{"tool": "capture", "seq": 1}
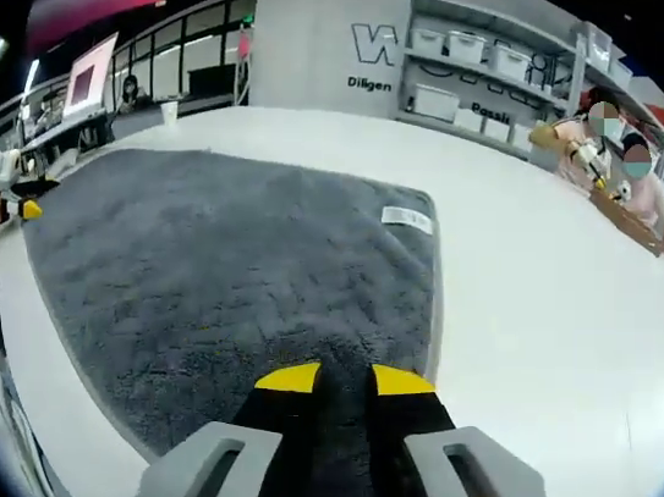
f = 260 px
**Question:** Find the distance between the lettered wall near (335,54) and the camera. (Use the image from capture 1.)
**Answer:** 216.2 cm

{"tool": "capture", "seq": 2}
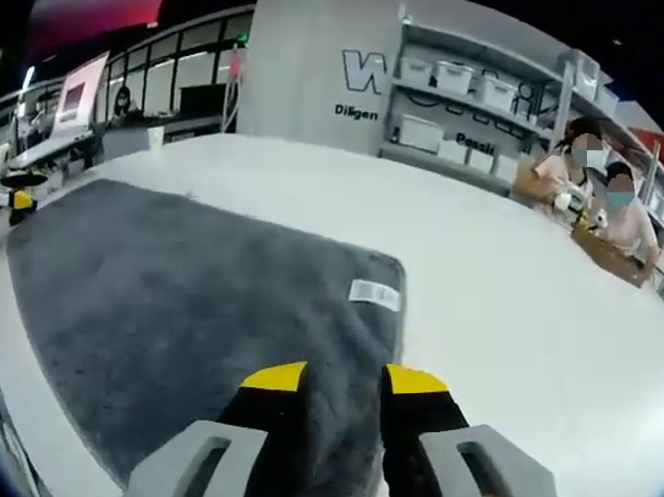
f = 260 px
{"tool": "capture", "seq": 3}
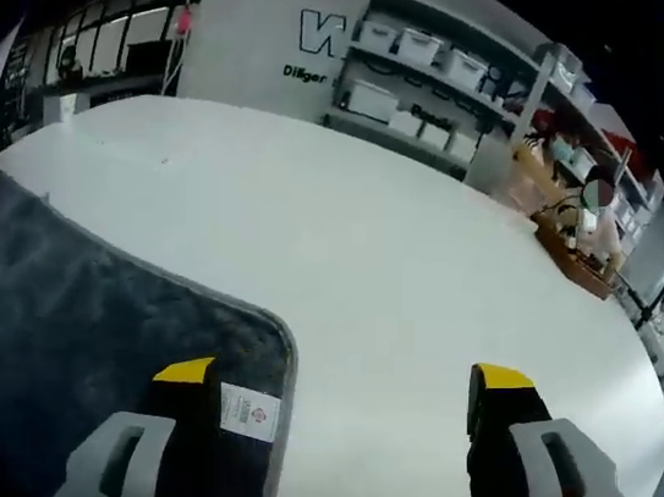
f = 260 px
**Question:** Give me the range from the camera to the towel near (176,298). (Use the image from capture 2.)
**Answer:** 20.9 cm

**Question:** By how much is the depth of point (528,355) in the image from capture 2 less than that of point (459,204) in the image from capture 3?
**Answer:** 39.8 cm

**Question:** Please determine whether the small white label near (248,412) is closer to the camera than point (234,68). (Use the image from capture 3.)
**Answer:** Yes

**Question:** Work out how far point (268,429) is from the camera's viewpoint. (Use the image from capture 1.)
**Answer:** 6.3 cm

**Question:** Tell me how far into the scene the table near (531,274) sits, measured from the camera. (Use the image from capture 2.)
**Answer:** 36.4 cm

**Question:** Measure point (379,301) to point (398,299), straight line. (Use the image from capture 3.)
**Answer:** 2.3 cm

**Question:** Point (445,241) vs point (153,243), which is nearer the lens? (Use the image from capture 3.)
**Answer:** Point (153,243)

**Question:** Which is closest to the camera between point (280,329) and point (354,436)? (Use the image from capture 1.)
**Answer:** Point (354,436)

